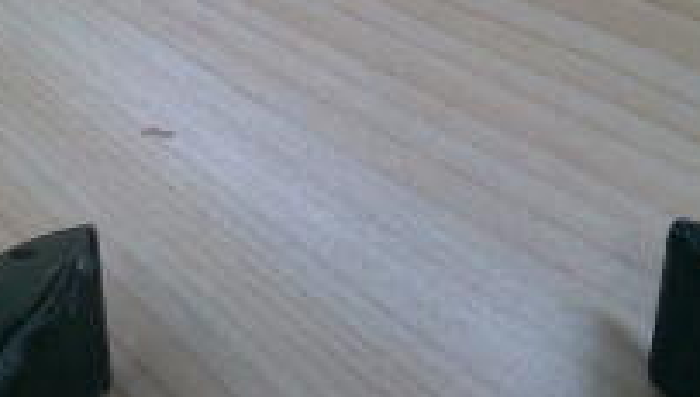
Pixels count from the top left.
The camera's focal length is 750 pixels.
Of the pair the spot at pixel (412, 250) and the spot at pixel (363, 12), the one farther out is the spot at pixel (363, 12).
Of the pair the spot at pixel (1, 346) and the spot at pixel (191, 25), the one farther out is the spot at pixel (191, 25).
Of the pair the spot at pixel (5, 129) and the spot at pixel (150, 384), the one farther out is the spot at pixel (5, 129).
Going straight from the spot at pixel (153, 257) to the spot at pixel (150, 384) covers 0.02 m.
